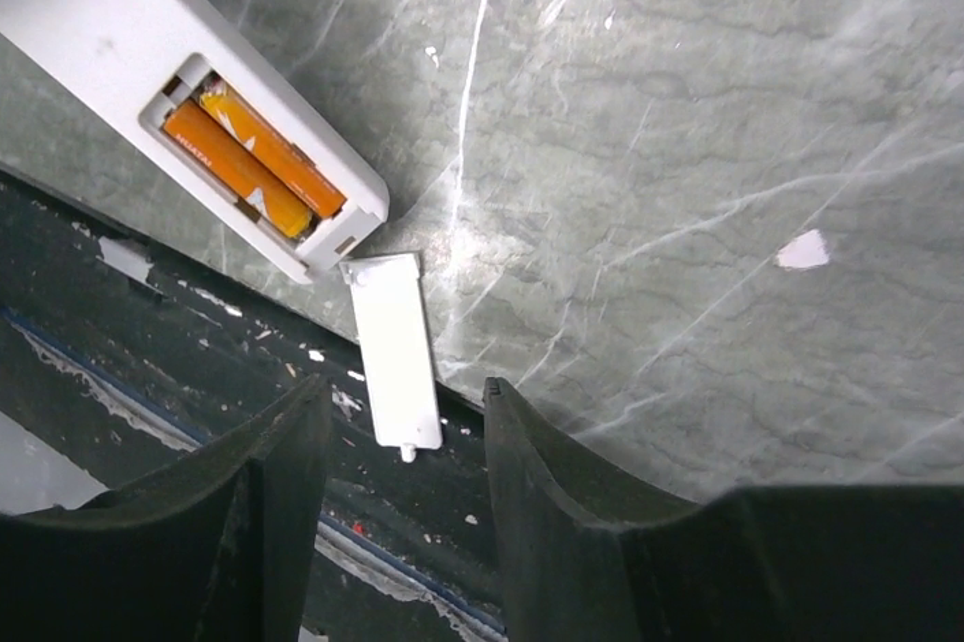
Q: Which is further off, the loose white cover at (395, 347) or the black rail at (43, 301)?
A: The black rail.
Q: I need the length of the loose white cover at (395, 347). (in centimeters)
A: 6.7 cm.
